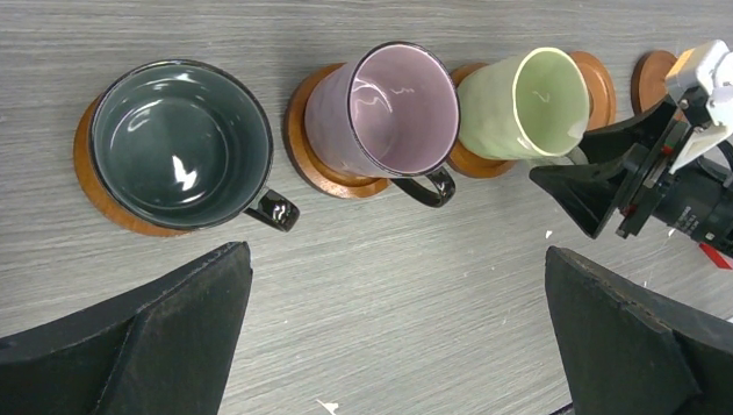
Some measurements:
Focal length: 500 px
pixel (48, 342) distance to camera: 7.9 centimetres
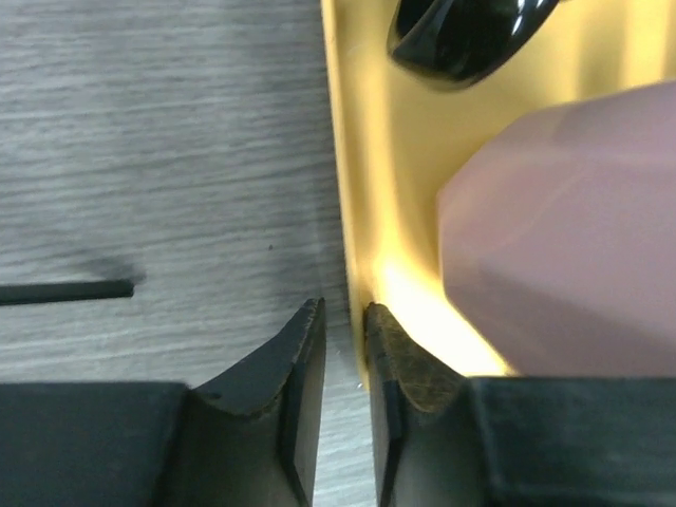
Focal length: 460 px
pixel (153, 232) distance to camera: 13.6 centimetres
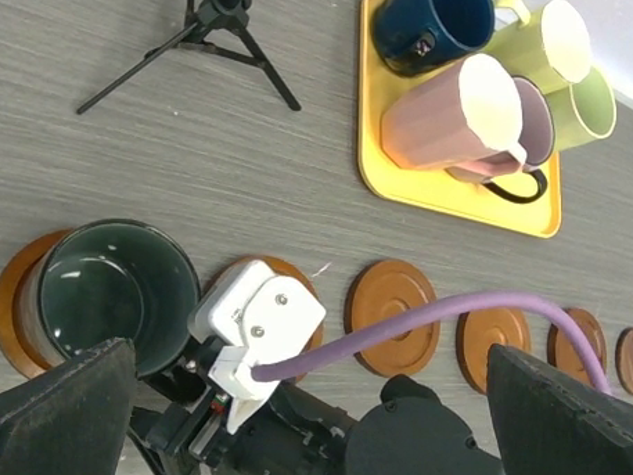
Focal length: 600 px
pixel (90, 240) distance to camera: 34.9 centimetres
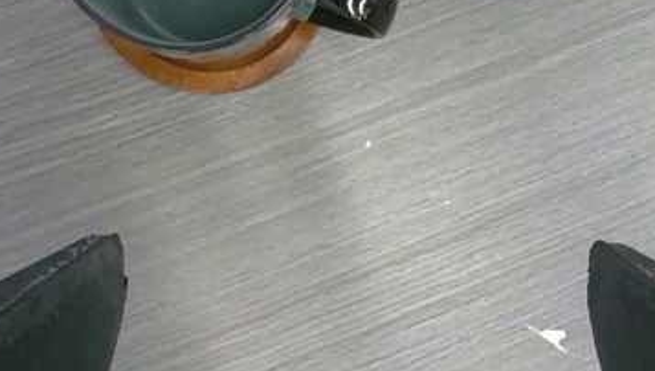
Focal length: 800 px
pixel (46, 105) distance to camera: 35.9 centimetres
